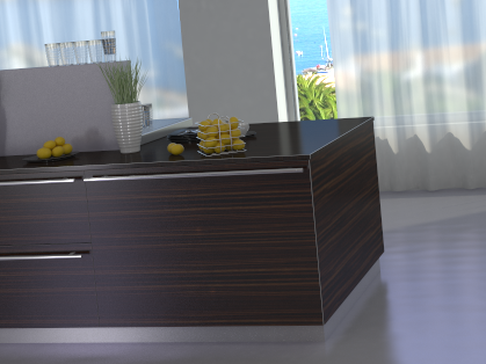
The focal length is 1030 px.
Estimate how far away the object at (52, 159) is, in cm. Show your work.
Endpoints: (23, 159), (76, 158)
True size ≈ 26.1 cm
Apparent size = √((76 - 23)² + (159 - 158)²) = 53 px
Distance = focal length × true size / apparent size = 1030 × 26.1 / 53 = 507.2 cm
